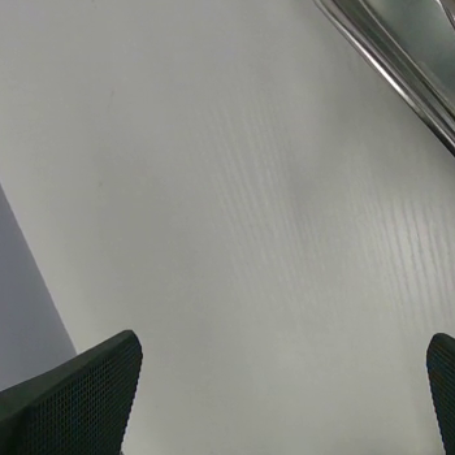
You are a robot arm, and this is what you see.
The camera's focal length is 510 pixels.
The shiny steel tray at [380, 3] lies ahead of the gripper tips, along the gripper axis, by 0.143 m.
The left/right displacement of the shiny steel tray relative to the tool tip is 0.040 m to the right.
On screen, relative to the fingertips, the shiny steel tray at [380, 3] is higher.
